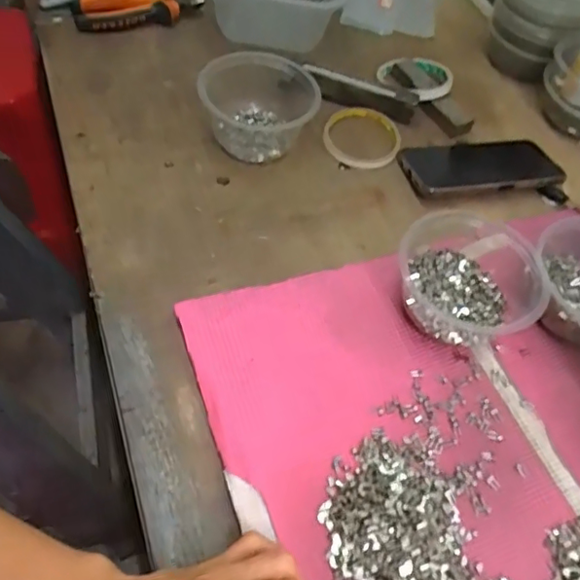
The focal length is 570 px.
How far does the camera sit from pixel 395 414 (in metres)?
0.427

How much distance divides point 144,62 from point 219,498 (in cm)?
47.4

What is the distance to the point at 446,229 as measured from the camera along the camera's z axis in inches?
18.43

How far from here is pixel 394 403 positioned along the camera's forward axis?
43.0cm

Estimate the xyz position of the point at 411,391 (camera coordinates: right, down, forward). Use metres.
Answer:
(0.093, 0.078, 0.438)

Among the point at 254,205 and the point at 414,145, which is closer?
the point at 254,205

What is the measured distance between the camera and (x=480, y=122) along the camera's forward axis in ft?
2.061

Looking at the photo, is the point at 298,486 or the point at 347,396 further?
the point at 347,396

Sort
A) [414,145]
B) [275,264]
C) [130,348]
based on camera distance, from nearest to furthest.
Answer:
[130,348], [275,264], [414,145]

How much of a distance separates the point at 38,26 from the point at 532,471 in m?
0.700

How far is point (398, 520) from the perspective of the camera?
1.222 feet

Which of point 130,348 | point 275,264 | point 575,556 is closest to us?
point 575,556

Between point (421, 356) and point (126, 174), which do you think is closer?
point (421, 356)

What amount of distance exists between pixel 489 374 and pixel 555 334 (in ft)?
0.241

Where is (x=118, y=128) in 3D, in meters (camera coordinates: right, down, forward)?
(-0.173, -0.163, 0.577)

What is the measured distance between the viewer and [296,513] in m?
0.377

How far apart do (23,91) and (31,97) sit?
0.019 meters

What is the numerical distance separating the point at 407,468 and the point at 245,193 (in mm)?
286

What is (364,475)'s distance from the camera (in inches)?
15.52

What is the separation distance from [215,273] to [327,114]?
0.233 meters

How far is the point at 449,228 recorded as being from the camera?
1.534 ft

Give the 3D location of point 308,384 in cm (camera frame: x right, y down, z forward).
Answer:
(1.4, 7.1, 42.7)

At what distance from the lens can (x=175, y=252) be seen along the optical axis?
494mm
